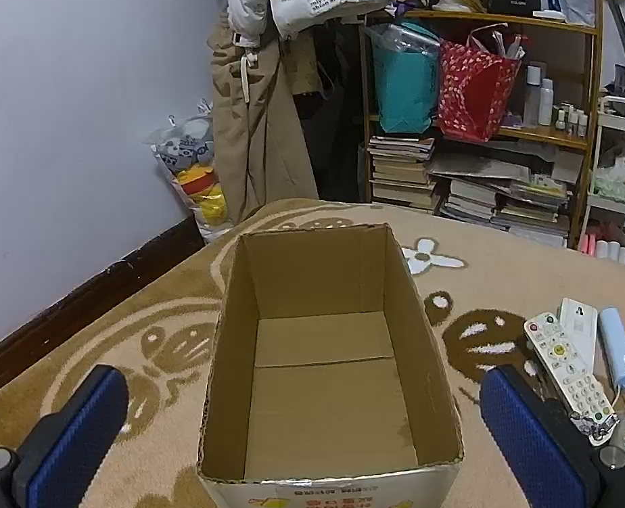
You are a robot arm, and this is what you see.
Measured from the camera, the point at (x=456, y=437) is 19.7 centimeters away.
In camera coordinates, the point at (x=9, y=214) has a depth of 92.3 centimeters.
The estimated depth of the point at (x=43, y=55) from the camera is 88.0 centimeters.
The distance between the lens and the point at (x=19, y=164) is 91.6 centimeters.
